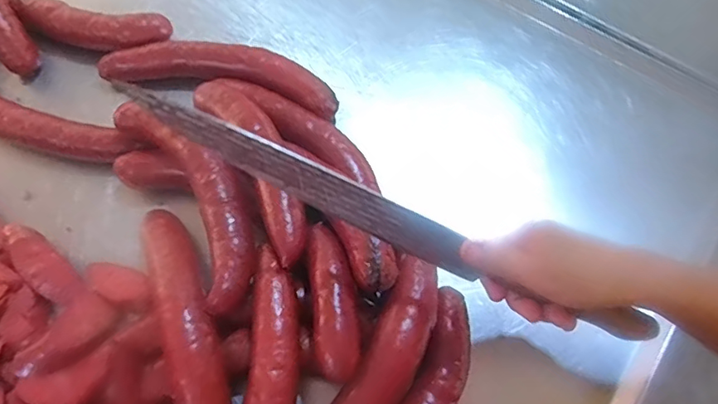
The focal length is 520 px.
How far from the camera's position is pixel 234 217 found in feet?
1.455

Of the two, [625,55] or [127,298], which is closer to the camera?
[127,298]

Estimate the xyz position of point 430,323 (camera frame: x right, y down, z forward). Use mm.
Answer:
(58, 98, 419)

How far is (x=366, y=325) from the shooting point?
0.439 metres

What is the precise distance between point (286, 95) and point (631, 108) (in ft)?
1.253

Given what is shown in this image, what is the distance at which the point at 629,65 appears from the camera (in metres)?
0.588

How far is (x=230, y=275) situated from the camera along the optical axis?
0.416 meters

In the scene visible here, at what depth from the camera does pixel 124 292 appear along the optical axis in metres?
0.458

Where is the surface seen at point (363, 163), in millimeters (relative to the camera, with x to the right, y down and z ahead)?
(4, -38, 508)

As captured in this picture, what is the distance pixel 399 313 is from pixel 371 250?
55 millimetres

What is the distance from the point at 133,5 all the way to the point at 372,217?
1.524 feet

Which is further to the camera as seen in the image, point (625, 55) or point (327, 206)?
point (625, 55)

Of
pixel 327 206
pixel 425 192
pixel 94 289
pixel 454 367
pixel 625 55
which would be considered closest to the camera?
pixel 327 206

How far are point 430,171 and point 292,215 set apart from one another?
310 millimetres

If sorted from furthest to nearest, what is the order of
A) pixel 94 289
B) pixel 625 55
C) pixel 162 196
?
pixel 625 55, pixel 162 196, pixel 94 289

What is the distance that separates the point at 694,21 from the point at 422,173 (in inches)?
36.35

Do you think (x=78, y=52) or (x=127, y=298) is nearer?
(x=127, y=298)

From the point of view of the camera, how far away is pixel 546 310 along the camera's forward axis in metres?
0.373

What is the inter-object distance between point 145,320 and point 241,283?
0.320 feet

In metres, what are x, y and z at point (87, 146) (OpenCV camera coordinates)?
(-0.272, -0.055, 0.525)

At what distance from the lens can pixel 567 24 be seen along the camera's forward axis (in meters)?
0.607

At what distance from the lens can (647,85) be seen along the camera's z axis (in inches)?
22.92

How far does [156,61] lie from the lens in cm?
56.7
